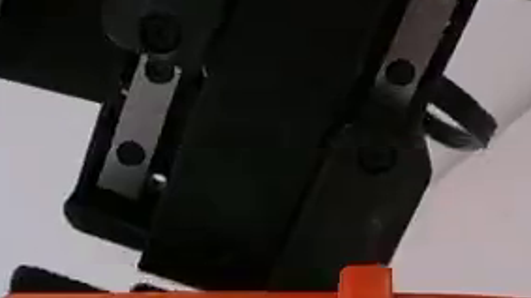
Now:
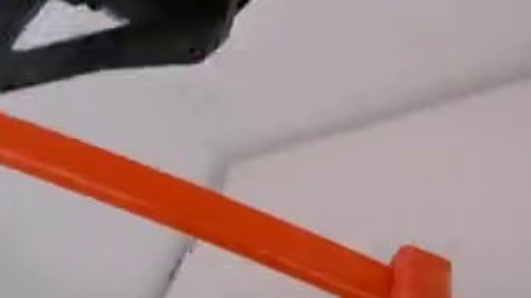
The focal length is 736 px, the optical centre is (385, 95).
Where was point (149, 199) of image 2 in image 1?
moved
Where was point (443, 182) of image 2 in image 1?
[526, 229]
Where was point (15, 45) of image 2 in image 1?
moved
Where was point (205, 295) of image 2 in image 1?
out of view
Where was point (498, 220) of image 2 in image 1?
out of view
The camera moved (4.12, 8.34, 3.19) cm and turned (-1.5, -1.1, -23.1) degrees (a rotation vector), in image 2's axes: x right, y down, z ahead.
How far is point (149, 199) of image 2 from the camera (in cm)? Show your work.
Same point in image 1: it moved, so can't triangulate
Estimated depth ≈ 8.5 cm
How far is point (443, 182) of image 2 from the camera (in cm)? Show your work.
Same point in image 1: (526, 229)
Lens distortion: small
With the camera's turn undone = (526, 229) rotated by (1.5, 1.1, 23.1) degrees = (480, 257)
Parallax in y = 257 - 182 = 75 px
Pixels from centre = 257 - 95 = 162 px
Depth = (focal length * move down - pixels from centre * move ahead) / parallax = (736 * 8.34 - 162 * 3.19) / 75 = (6138.24 - 516.78) / 75 = 5621.46 / 75 = 75.0 cm
